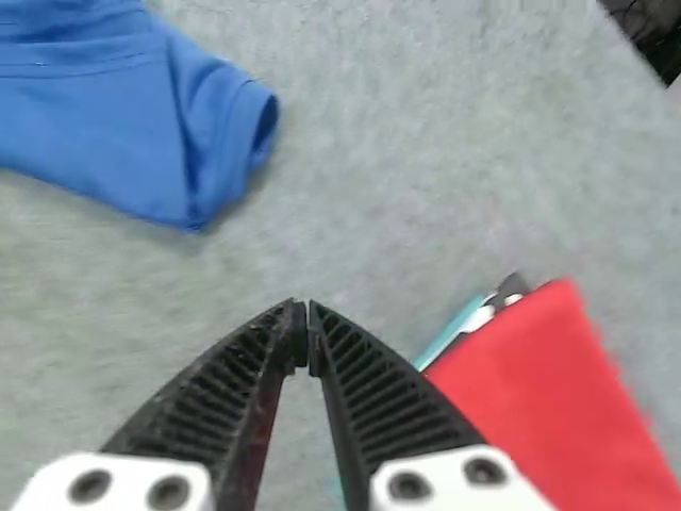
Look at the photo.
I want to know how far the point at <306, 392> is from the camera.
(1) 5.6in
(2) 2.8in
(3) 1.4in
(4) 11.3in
4
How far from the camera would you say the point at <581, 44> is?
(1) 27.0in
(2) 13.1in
2
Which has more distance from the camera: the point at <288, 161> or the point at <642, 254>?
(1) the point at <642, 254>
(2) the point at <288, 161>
1
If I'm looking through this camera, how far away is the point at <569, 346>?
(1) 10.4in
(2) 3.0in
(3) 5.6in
1
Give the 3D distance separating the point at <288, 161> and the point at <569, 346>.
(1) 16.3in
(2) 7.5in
2
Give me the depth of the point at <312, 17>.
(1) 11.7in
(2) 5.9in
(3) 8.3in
1
